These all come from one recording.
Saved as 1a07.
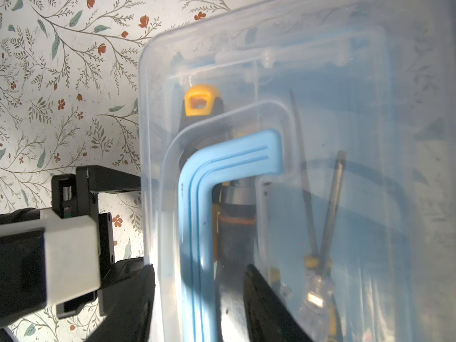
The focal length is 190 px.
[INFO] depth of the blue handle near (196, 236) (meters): 0.099
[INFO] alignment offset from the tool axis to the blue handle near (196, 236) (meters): left by 0.001, up by 0.013
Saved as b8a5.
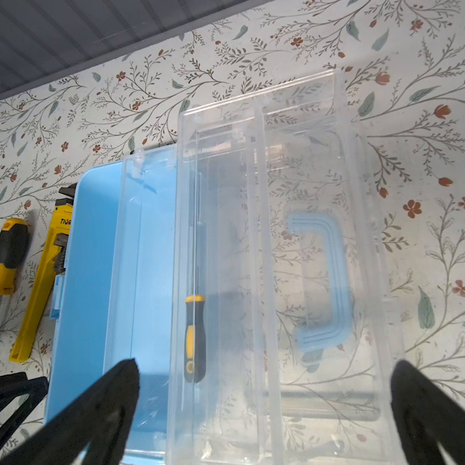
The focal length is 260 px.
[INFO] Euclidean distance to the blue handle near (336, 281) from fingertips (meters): 0.186
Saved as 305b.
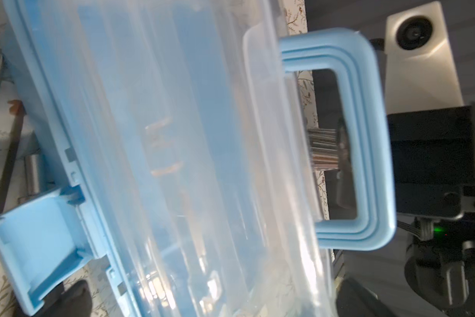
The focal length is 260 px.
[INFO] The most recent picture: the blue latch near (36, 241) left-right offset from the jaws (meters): left by 0.099
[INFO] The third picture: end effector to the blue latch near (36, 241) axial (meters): 0.048
